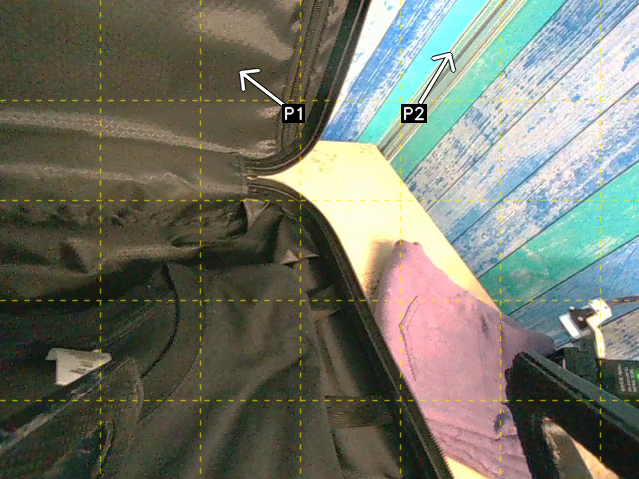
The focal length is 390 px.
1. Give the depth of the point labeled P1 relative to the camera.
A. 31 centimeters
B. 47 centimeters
A
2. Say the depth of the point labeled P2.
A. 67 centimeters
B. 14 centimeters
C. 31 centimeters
A
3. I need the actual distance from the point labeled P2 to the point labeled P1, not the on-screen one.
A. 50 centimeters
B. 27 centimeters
A
